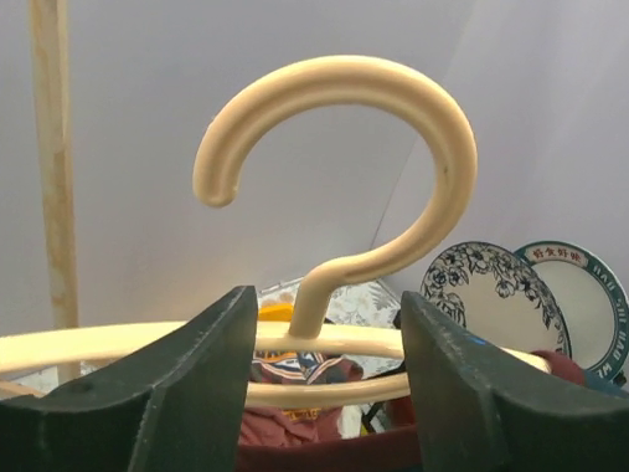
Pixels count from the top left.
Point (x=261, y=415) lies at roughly 23.0 inches from the camera.
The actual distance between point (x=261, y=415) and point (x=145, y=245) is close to 11.9 inches.
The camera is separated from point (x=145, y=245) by 28.2 inches.
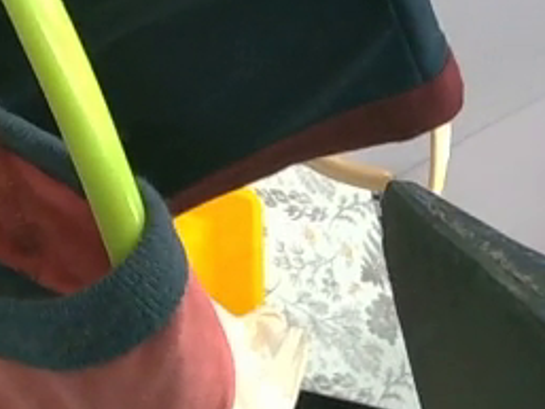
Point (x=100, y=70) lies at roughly 10.6 inches from the camera.
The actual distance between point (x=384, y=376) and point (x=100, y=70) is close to 28.9 inches.
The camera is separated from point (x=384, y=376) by 37.3 inches.
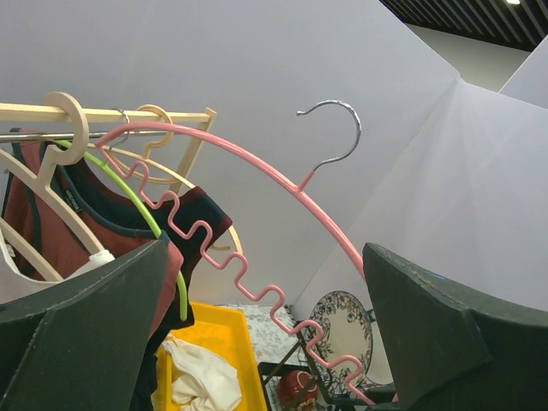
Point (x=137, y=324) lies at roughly 4.6 inches from the camera.
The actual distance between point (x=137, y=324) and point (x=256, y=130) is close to 29.9 inches.
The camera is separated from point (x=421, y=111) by 39.4 inches.
